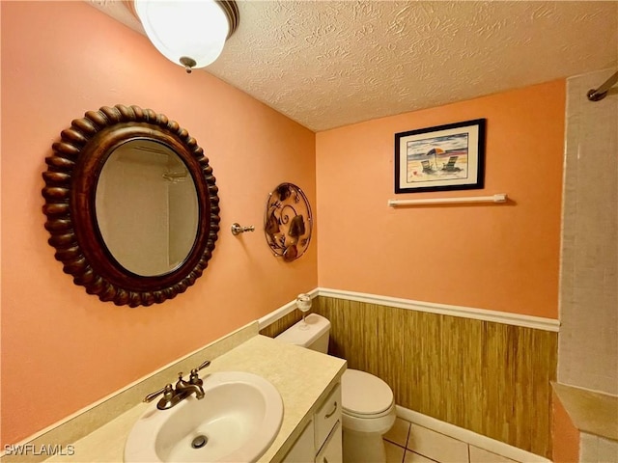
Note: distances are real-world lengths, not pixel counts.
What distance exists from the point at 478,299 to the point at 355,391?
934 mm

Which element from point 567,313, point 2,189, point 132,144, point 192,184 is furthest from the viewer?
point 567,313

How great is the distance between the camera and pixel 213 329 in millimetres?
1178

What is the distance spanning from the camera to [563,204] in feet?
4.11

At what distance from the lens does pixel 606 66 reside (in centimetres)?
113

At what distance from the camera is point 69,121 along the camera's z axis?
0.73 metres

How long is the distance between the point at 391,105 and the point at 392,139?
0.22 metres

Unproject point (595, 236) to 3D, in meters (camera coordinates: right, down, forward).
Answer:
(1.44, 0.03, 1.20)

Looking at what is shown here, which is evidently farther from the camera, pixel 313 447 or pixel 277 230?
pixel 277 230

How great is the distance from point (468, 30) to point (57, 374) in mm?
1799

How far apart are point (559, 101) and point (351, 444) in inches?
85.5

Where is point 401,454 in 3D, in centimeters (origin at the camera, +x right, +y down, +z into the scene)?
(57, 139, 150)

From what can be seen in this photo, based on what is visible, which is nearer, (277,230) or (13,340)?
(13,340)

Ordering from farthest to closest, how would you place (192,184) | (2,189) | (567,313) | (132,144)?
1. (567,313)
2. (192,184)
3. (132,144)
4. (2,189)

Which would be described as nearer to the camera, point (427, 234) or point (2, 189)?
point (2, 189)

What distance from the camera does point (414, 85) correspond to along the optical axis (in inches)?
50.0

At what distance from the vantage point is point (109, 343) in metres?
0.83

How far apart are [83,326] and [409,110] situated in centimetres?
194

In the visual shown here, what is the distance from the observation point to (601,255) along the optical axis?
3.92 ft

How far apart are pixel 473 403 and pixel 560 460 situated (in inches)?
15.7

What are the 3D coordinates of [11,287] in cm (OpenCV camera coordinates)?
(-80, 15, 64)

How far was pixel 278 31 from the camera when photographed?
89 centimetres

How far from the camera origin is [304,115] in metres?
1.63
